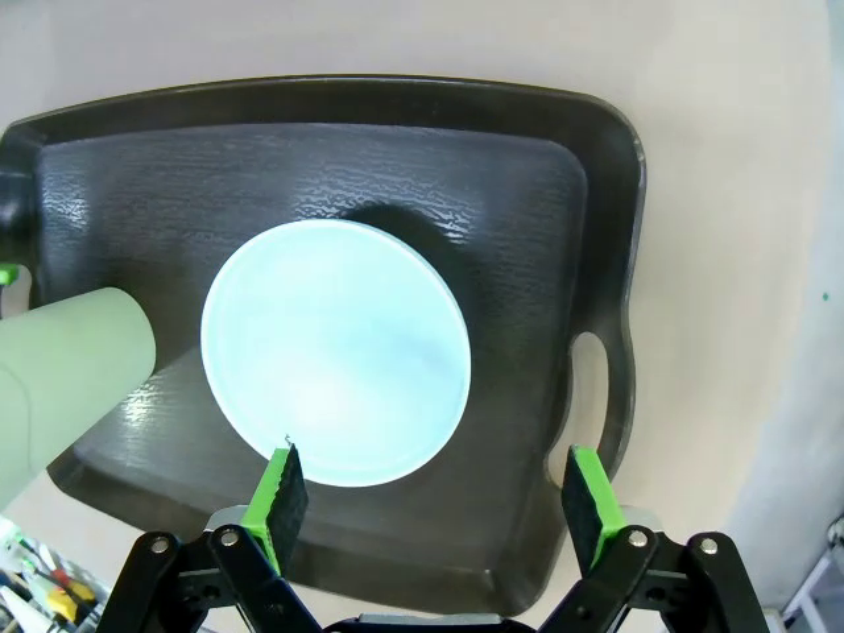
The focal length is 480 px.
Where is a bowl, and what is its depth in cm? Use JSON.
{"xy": [335, 348], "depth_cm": 18.6}
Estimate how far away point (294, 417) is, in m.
0.20
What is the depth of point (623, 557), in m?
0.09
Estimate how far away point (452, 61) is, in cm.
19.4
